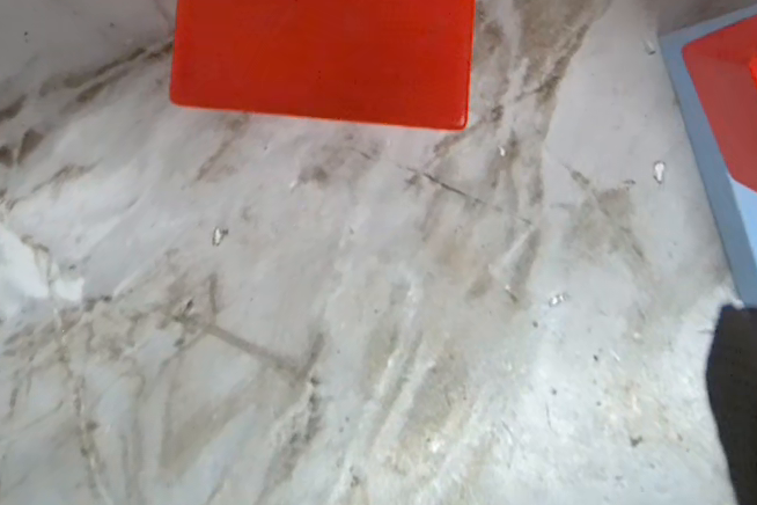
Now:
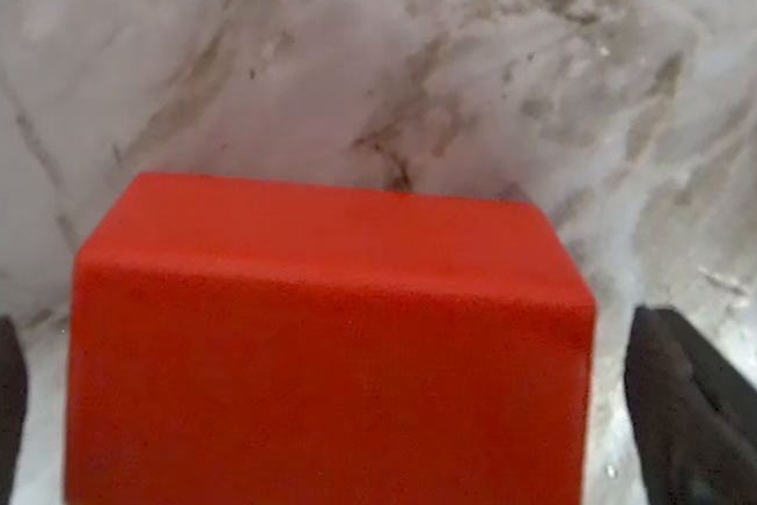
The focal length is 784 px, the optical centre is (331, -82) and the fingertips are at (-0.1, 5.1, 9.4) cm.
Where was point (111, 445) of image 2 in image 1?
[201, 62]
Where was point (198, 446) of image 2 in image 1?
[250, 66]
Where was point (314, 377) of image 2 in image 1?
[318, 25]
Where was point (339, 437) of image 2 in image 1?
[332, 58]
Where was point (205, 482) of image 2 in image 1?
[254, 83]
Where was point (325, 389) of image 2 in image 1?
[324, 32]
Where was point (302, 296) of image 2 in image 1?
out of view
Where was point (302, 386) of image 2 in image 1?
[311, 30]
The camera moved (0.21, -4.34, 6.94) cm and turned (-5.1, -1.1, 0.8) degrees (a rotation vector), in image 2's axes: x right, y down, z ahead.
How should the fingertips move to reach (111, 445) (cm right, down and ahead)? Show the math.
Same point in image 1: (201, 62)
Lens distortion: small
Corrected for the turn = (201, 62) rotated by (5.1, 1.1, -0.8) degrees = (219, -8)
Parallax in y = -8 - 445 = -453 px
Pixels from centre = -8 - (-82) = 74 px
Depth = (focal length · move down - pixels from centre · move ahead) / parallax = (784 · (-4.34) - 74 · 6.94) / (-453) = (-3402.56 - 513.56) / (-453) = -3916.12 / (-453) = 8.6 cm
Right of the camera ≈ -2.4 cm
Down from the camera ≈ 5.4 cm
Offset = (right, down, depth) - fingertips = (-2.4, 5.4, 8.6) - (-0.1, 5.1, 9.4) = (-2.3, 0.3, -0.8) cm
Would the fingertips close on that exact spot? maybe
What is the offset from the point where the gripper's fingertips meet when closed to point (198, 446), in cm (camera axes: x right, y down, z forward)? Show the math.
Same point in image 1: (250, 66)
Lens distortion: small
Corrected for the turn = (250, 66) rotated by (5.1, 1.1, -0.8) degrees = (268, -4)
Parallax in y = -4 - 446 = -450 px
Pixels from centre = -4 - (-82) = 78 px
Depth = (focal length · move down - pixels from centre · move ahead) / parallax = (784 · (-4.34) - 78 · 6.94) / (-450) = (-3402.56 - 541.32) / (-450) = -3943.88 / (-450) = 8.8 cm
Right of the camera ≈ -1.5 cm
Down from the camera ≈ 5.5 cm
Offset = (right, down, depth) - fingertips = (-1.5, 5.5, 8.8) - (-0.1, 5.1, 9.4) = (-1.4, 0.4, -0.6) cm
Would the fingertips close on that exact spot? yes
